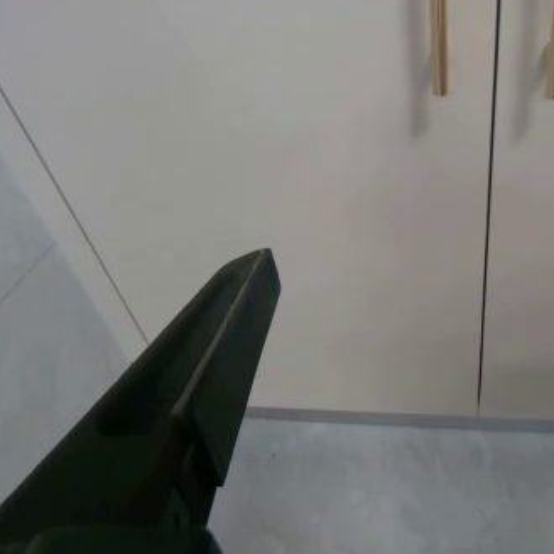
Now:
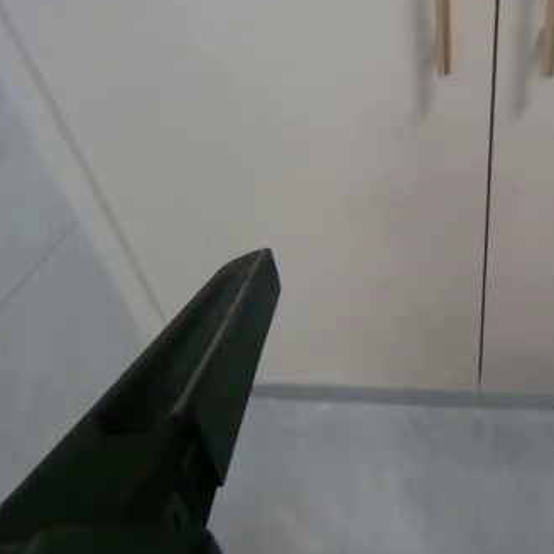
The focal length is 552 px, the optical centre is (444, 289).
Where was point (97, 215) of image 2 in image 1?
[73, 236]
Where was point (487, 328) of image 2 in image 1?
[486, 352]
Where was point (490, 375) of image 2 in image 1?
[490, 397]
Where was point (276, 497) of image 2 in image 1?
[266, 523]
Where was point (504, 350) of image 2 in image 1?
[504, 374]
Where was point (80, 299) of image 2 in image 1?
[56, 325]
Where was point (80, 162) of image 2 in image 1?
[53, 183]
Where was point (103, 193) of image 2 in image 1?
[80, 214]
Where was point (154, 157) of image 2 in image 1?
[132, 178]
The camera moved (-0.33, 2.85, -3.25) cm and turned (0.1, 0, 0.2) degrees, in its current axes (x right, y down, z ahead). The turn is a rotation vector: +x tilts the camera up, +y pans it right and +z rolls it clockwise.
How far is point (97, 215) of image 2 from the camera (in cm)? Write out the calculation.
Match in image 1: (73, 236)
Lens distortion: small
Without the rotation = (73, 236) rotated by (-0.1, 0, -0.2) degrees = (73, 238)
Disparity in x = 73 − 97 = -24 px
Pixels from centre = 73 − 444 = -371 px
Depth = (focal length × move right − pixels from centre × move ahead) / disparity = (552 × (-0.33) − (-371) × (-3.25)) / (-24) = (-182.16 − 1205.75) / (-24) = -1387.91 / (-24) = 57.8 cm
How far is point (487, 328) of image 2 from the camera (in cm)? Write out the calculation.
Match in image 1: (486, 352)
Lens distortion: small
Without the rotation = (486, 352) rotated by (-0.1, 0, -0.2) degrees = (486, 353)
Disparity in y = 353 − 328 = 25 px
Pixels from centre = 353 − 289 = 64 px
Depth = (focal length × move down − pixels from centre × move ahead) / disparity = (552 × 2.85 − 64 × (-3.25)) / 25 = (1573.2 − (-208)) / 25 = 1781.2 / 25 = 71.2 cm
